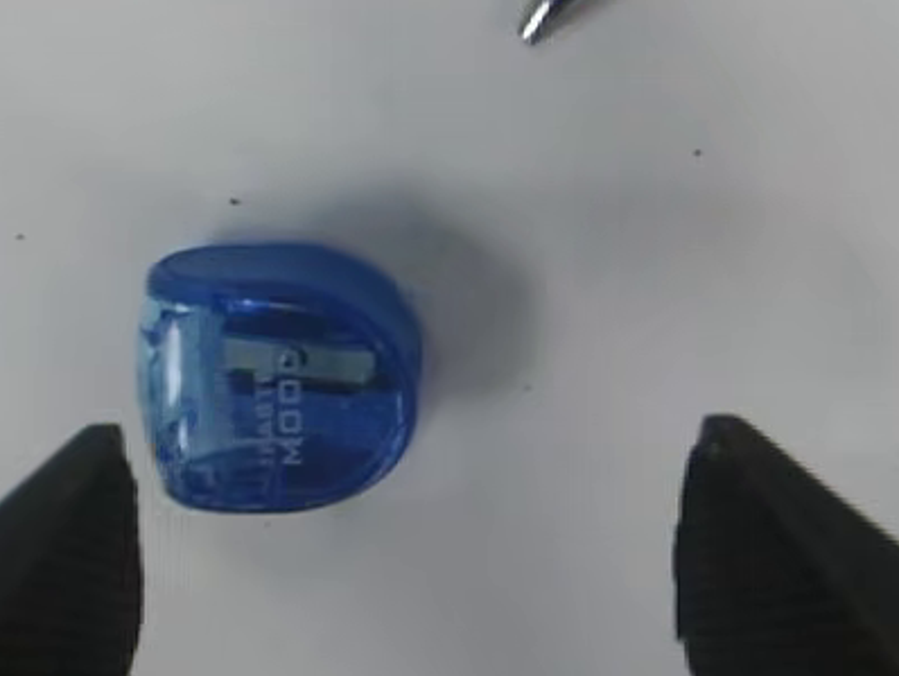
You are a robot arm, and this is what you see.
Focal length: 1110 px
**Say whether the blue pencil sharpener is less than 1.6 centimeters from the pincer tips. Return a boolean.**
False

